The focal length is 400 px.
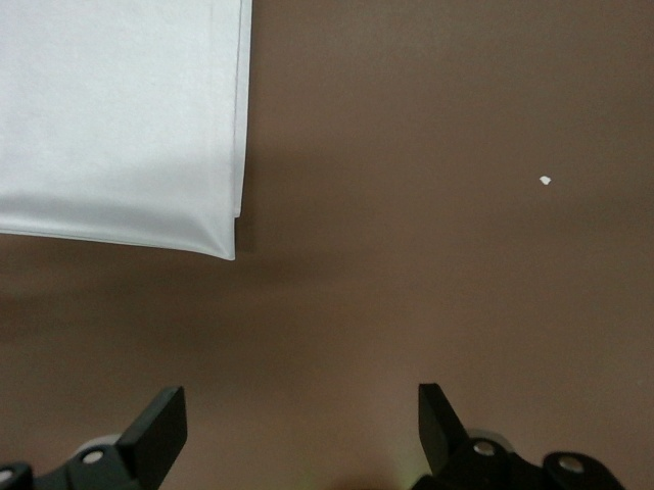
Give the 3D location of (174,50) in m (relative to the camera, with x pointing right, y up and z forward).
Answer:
(-0.134, 0.170, 0.339)

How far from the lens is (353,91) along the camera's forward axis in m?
0.354

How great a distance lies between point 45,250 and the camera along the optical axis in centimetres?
40.1

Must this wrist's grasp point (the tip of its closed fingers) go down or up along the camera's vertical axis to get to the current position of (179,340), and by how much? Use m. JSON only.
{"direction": "down", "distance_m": 0.045}

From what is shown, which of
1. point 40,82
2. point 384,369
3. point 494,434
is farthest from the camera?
point 494,434

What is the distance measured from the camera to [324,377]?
0.458 metres

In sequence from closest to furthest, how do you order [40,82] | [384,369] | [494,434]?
1. [40,82]
2. [384,369]
3. [494,434]

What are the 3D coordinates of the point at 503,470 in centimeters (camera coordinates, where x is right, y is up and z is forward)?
(4.3, -5.5, 9.6)

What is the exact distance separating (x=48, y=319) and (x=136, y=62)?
290 millimetres

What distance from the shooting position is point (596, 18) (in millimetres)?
336

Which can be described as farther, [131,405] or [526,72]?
[131,405]

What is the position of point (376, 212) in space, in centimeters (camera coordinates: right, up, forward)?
(4.7, 3.3, 39.2)

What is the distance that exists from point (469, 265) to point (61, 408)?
0.501 meters

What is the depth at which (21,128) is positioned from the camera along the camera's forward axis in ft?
1.175

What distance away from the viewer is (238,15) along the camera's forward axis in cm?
33.0

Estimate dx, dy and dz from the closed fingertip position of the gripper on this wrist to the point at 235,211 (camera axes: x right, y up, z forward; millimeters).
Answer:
(-81, 94, 222)

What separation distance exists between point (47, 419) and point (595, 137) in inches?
26.63

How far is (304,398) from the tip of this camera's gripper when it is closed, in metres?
0.327

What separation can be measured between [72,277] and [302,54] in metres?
0.325

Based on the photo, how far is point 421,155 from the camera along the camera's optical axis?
0.374m

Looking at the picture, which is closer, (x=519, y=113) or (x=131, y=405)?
(x=519, y=113)

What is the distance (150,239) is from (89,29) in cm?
18.9

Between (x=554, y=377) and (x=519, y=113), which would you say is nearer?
(x=519, y=113)

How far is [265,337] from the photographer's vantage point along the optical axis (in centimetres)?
43.9

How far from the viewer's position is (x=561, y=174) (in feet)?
1.250

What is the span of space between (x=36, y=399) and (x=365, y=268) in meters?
0.419

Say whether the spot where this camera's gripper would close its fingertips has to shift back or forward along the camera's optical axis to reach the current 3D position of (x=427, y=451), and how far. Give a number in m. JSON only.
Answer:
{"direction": "back", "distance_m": 0.029}
